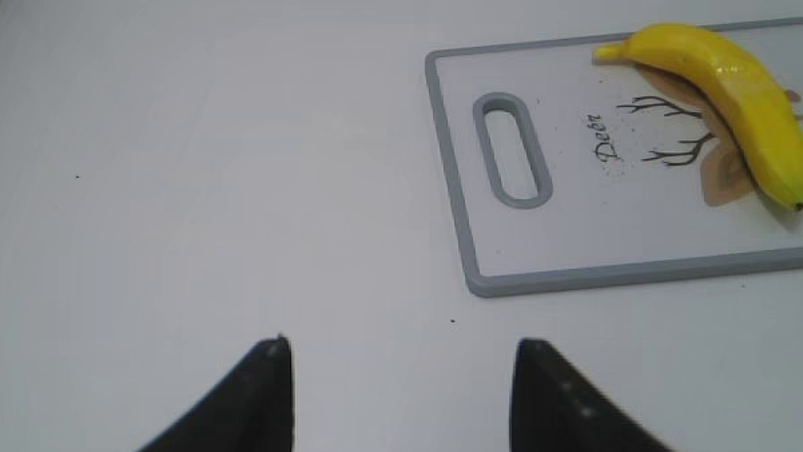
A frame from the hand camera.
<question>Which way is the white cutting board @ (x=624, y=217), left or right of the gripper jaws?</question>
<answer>Right</answer>
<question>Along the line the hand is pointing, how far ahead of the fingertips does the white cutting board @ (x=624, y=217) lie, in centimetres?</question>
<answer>28.9 cm</answer>
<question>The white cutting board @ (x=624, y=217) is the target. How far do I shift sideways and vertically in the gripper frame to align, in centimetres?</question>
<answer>14.4 cm to the right, then 7.4 cm down</answer>
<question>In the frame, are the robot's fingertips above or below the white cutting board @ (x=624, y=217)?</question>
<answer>Below</answer>
